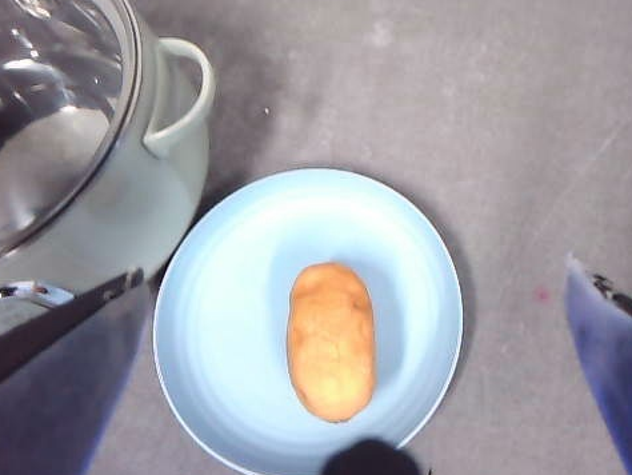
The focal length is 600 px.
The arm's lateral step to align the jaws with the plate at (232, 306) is 0.09 m left.
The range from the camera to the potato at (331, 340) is 0.35 m.
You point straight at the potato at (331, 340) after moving 0.02 m left and 0.15 m down.
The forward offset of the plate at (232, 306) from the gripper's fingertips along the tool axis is 0.24 m.
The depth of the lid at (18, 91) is 0.46 m.
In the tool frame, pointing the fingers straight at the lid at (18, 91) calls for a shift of 0.26 m left and 0.04 m down.
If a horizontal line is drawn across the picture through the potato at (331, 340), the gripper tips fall above it.
